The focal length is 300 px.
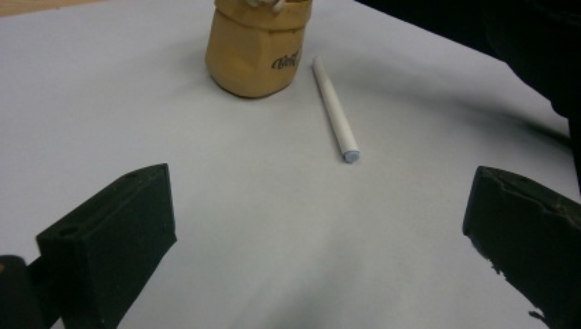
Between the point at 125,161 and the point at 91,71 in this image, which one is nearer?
the point at 125,161

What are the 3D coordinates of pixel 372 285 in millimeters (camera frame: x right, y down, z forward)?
(44, 65, 158)

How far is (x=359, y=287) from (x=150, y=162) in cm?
14.4

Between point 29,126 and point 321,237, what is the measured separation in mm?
195

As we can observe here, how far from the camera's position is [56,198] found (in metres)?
0.16

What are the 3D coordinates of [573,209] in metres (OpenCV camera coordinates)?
(0.062, 0.010, 0.064)

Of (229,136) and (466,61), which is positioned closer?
(229,136)

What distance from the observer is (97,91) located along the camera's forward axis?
0.22m

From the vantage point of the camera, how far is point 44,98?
0.676 feet

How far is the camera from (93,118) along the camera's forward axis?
20.2 cm

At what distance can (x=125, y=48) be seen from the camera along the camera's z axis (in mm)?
271

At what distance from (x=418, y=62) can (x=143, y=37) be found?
1.065 ft

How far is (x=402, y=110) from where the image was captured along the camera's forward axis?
0.958 feet

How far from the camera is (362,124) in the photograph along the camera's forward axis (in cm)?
26.2

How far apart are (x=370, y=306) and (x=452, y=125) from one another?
8.54 inches

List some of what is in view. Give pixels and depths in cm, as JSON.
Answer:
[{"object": "cup", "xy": [256, 47], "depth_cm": 22.1}]

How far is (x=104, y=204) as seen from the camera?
63mm

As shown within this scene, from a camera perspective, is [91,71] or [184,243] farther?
[91,71]
